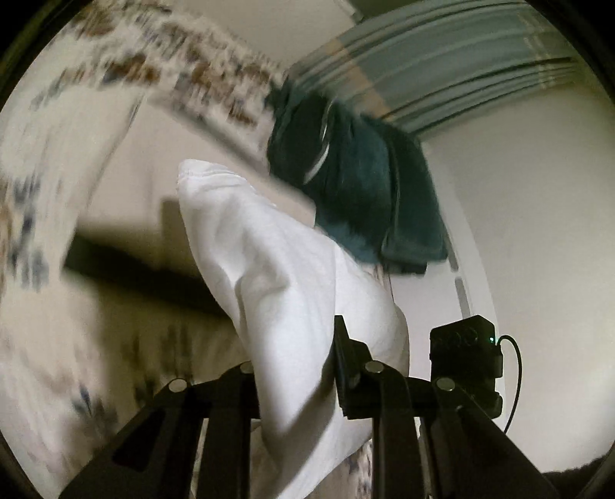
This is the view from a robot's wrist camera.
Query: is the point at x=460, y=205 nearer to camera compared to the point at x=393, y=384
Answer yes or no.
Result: No
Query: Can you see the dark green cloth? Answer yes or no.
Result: Yes
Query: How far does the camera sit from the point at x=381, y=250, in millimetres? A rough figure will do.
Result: Roughly 885 millimeters from the viewpoint.
